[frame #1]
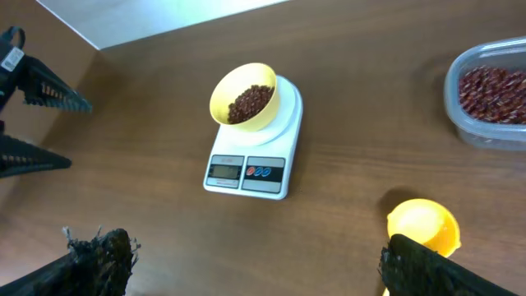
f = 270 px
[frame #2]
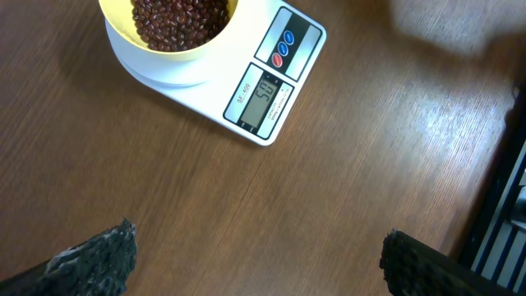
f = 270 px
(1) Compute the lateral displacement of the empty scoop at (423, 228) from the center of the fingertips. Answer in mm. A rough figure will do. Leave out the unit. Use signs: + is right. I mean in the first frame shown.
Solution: +178
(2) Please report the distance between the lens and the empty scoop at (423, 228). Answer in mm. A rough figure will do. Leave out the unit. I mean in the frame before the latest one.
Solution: 291
